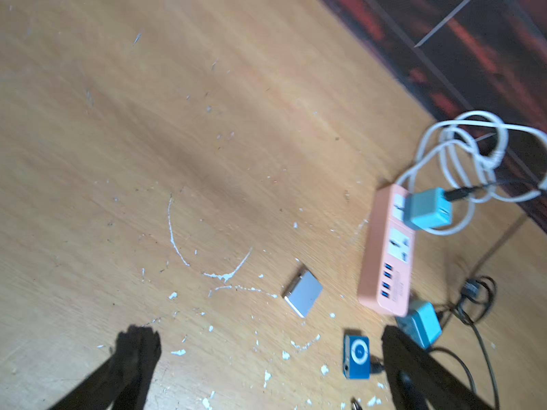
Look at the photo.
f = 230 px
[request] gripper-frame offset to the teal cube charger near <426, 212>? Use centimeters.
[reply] Right by 19.7 cm, down by 4.3 cm and forward by 18.5 cm.
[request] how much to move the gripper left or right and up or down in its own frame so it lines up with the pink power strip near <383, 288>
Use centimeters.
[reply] Right by 13.8 cm and down by 11.1 cm.
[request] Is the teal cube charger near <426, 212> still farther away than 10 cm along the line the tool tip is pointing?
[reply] Yes.
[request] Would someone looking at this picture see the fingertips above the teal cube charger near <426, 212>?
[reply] No.
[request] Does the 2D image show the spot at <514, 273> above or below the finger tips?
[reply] Above.
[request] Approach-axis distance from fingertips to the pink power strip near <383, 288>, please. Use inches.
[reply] Approx. 5.4 in.
